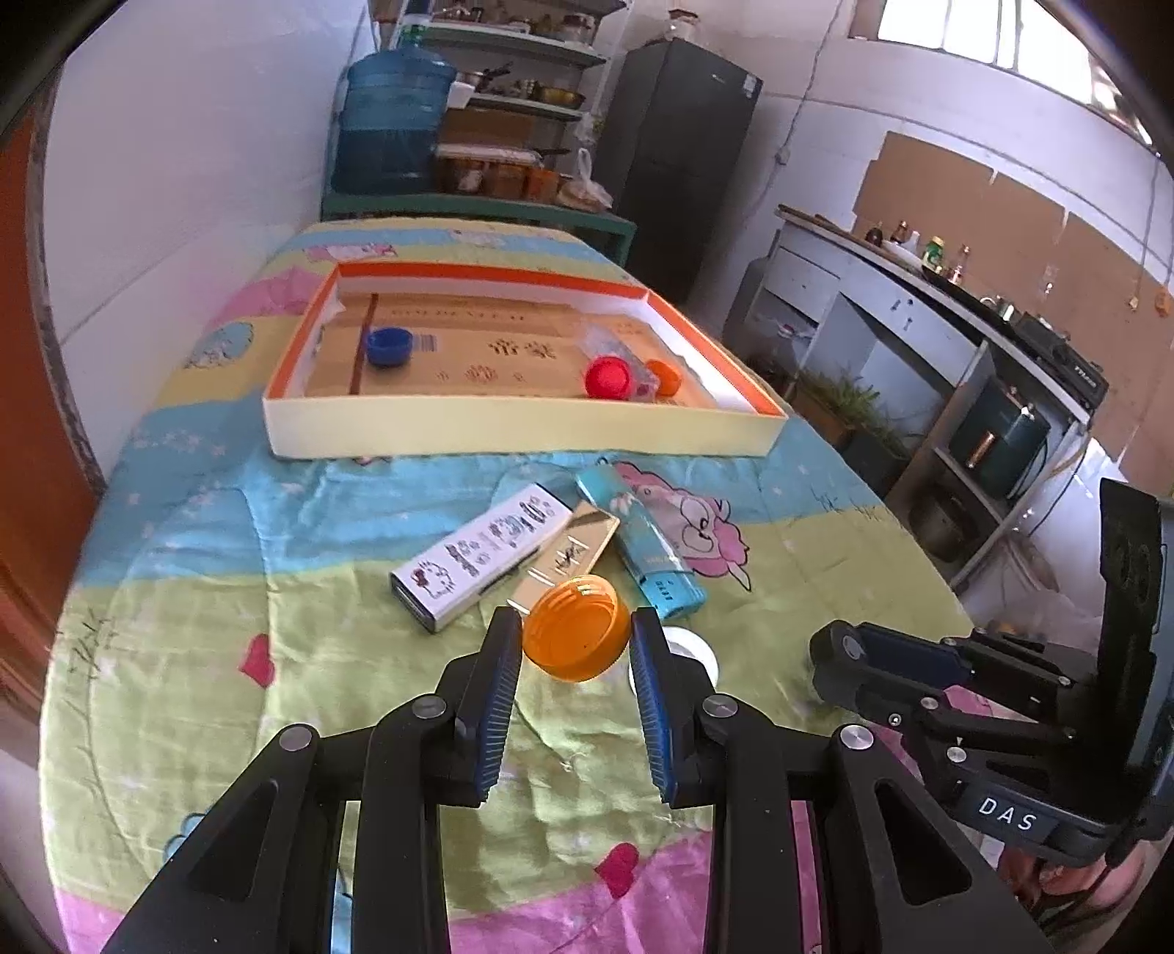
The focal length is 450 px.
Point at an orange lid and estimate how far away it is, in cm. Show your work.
Location: (577, 638)
Edges: (539, 668), (615, 591)
Size in the image = sqrt((615 - 539)**2 + (668 - 591)**2) = 108 px
Actual size ~ 2.9 cm
Depth = focal length * actual size / size in the image = 450 * 2.9 / 108 = 12.1 cm
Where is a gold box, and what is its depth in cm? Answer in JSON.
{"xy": [569, 552], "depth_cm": 16.8}
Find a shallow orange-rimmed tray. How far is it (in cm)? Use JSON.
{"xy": [513, 440], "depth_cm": 22.0}
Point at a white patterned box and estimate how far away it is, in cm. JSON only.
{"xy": [481, 563], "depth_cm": 16.1}
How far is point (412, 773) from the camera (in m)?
0.059
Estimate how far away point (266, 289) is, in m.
0.322
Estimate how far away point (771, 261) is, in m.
1.353
